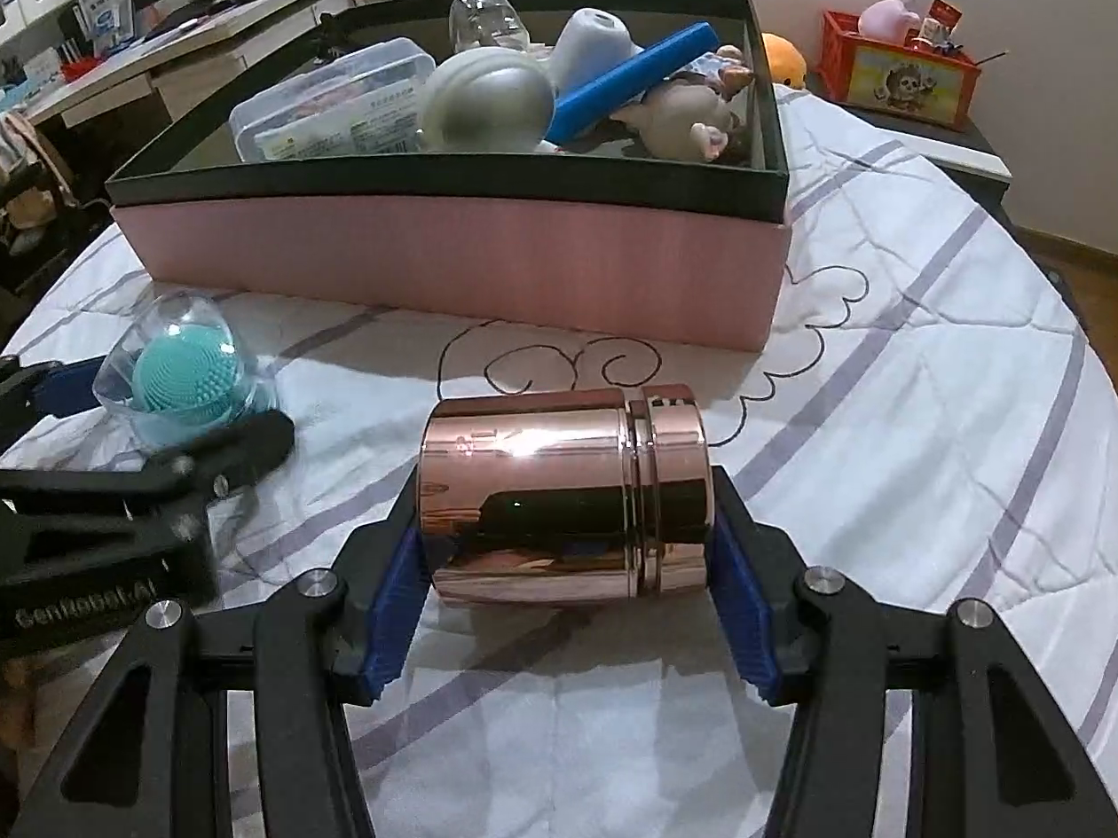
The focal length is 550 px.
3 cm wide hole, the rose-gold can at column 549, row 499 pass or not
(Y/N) N.
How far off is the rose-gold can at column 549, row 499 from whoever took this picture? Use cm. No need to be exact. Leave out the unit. 9
